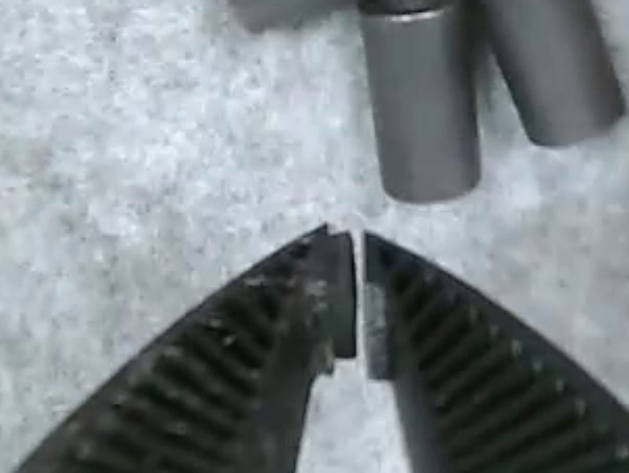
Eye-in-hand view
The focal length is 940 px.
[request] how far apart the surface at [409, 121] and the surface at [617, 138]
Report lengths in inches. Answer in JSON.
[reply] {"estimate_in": 1.6}
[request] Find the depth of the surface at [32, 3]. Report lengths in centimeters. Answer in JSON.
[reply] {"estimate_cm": 15.8}
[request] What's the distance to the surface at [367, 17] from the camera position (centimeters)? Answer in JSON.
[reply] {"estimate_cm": 14.7}
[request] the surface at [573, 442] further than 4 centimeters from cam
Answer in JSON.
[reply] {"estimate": true}
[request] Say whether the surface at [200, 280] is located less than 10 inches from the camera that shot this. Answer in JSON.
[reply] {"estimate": true}
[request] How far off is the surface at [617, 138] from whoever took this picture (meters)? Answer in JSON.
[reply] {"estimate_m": 0.168}
